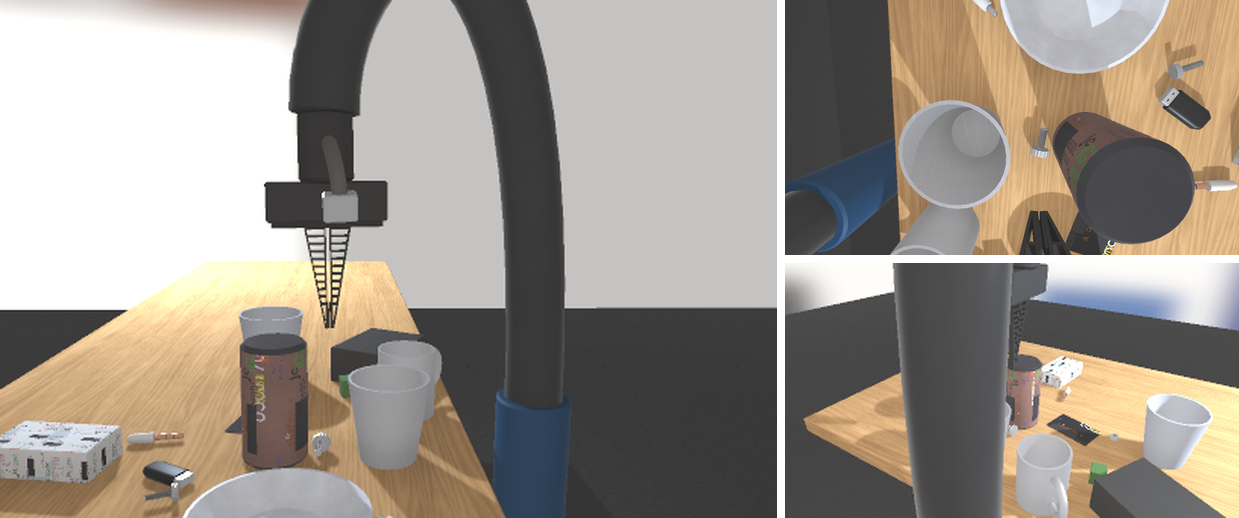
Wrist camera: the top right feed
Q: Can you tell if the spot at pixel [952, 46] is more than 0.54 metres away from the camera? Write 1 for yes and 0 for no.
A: 0
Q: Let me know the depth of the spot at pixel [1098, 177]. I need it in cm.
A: 12.8
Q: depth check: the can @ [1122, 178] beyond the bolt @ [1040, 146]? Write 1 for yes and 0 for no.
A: 0
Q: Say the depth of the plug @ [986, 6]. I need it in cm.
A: 22.0
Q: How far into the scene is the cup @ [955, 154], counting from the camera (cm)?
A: 24.2
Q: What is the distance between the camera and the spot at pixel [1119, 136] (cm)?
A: 13.3
